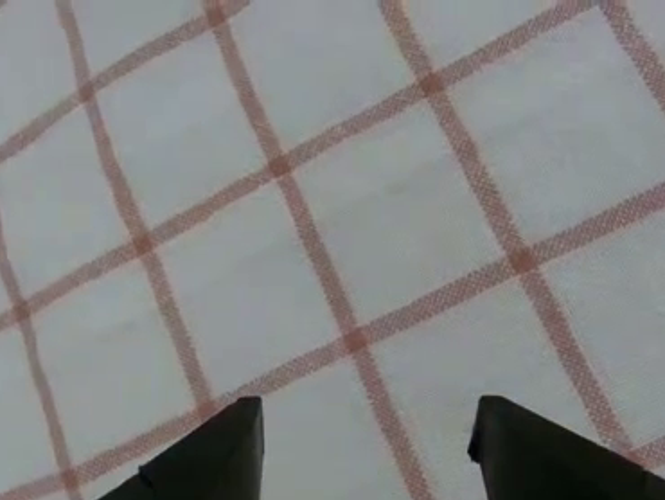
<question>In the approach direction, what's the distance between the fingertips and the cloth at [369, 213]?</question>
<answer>~9.7 centimetres</answer>
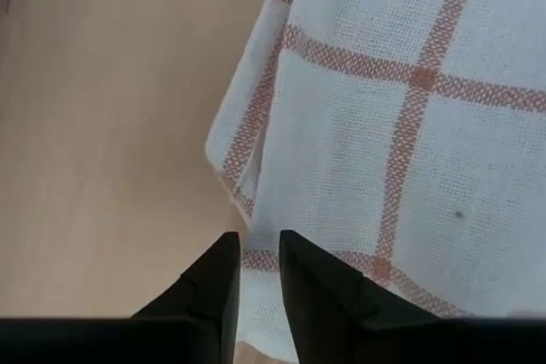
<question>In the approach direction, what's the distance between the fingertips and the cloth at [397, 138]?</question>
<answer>~1.7 centimetres</answer>
